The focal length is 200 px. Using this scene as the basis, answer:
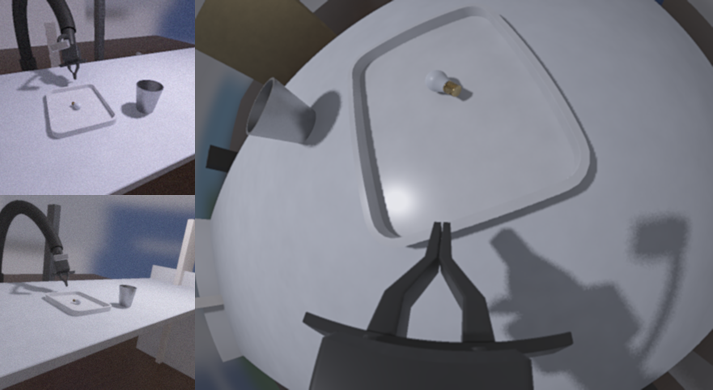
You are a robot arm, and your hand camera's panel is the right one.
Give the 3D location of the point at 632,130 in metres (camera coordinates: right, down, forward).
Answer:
(0.165, -0.060, 0.129)

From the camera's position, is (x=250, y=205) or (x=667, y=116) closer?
(x=667, y=116)

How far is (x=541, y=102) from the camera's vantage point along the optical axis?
15.2cm

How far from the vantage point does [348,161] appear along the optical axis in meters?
0.20

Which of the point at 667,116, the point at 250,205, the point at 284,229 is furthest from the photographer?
the point at 250,205

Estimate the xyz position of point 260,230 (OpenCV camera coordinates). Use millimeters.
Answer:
(-359, 66, 251)

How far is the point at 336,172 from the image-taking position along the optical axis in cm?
20.3

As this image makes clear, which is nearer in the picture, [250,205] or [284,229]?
[284,229]

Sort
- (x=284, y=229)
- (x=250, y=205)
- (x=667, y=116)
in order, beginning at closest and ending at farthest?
(x=667, y=116) < (x=284, y=229) < (x=250, y=205)

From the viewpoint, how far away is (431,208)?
0.17 metres

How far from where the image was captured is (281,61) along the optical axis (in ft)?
2.97

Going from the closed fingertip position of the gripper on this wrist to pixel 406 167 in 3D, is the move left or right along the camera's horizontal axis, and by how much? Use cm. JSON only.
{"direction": "left", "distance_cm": 3.6}

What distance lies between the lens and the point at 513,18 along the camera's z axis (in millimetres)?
171

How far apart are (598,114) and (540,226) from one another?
11.6 centimetres

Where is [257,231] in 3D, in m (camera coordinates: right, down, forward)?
(-0.384, 0.072, 0.257)

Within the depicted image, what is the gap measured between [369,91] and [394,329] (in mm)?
234

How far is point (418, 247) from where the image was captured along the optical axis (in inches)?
6.63

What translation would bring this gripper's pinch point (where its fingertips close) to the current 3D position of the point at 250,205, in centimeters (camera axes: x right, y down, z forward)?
(-42.8, 0.0, 15.9)

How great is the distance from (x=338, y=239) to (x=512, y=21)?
0.32 metres

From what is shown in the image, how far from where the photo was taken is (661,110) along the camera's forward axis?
0.390 ft

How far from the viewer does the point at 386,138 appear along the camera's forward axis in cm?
18.6

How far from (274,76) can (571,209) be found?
6.586ft

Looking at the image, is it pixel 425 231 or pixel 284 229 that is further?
pixel 284 229

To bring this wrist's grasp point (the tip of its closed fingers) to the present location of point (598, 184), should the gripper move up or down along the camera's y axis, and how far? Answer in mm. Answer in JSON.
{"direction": "up", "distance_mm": 30}

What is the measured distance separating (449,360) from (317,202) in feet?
0.77

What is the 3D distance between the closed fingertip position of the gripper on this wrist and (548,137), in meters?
0.11
